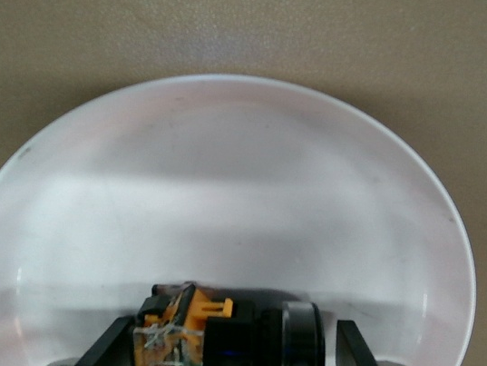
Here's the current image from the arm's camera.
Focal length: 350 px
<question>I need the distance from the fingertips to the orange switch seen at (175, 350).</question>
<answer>Estimated at 5.0 cm.</answer>
